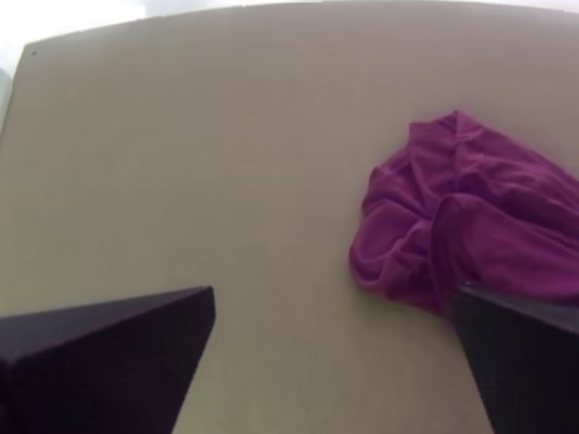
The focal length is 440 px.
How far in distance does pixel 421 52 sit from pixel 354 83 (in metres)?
0.109

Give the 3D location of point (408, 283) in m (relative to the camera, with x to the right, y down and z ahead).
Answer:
(0.095, 0.055, 0.339)

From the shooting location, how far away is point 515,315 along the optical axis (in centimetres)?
7.5

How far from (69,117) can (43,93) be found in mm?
67

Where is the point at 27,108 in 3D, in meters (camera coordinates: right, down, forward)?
(-0.317, -0.122, 0.439)

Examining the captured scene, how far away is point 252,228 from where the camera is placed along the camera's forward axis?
0.377 metres

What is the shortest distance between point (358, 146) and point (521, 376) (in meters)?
0.362

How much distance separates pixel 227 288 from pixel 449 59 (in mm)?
377

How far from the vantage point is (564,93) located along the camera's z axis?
467 millimetres

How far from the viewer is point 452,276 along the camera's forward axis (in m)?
0.329

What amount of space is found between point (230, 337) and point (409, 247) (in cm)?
15.9

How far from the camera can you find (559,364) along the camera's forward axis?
0.061 metres

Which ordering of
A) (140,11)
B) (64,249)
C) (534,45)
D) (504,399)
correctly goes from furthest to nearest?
(140,11), (534,45), (64,249), (504,399)

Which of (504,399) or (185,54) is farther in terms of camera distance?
(185,54)

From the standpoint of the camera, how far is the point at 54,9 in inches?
25.74

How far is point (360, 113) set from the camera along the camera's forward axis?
0.438 m

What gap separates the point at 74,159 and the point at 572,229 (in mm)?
496

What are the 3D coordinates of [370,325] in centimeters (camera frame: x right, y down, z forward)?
(6.4, 8.8, 33.8)

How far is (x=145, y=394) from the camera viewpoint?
77 mm

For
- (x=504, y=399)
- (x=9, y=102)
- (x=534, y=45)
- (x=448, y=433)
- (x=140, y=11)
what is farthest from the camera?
(x=140, y=11)

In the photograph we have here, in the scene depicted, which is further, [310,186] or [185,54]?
[185,54]

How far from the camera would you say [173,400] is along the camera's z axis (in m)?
0.087

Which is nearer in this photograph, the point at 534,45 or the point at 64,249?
the point at 64,249
